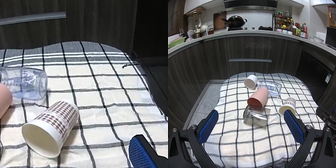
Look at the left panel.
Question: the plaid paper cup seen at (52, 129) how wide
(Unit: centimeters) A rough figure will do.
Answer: 6 centimeters

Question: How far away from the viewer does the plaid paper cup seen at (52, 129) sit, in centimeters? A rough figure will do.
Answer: 28 centimeters

